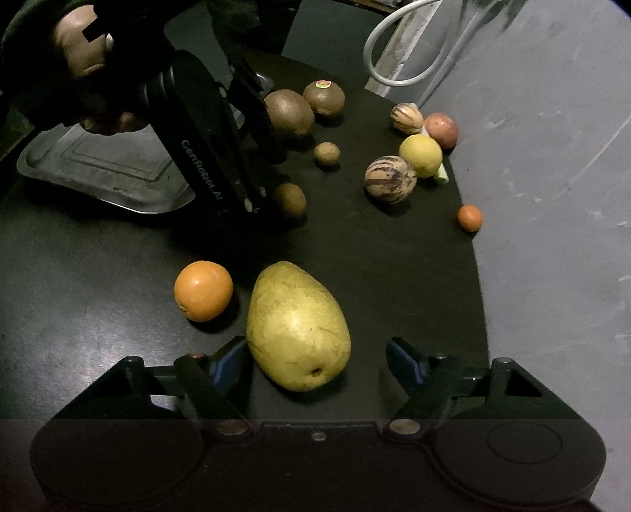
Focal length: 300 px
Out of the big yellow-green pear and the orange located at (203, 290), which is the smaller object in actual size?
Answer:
the orange
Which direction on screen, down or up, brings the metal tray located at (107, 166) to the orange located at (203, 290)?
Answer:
down
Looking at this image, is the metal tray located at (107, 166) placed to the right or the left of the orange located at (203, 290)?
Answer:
left
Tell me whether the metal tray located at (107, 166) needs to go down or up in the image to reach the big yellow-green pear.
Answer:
down
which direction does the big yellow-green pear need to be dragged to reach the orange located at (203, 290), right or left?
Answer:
left
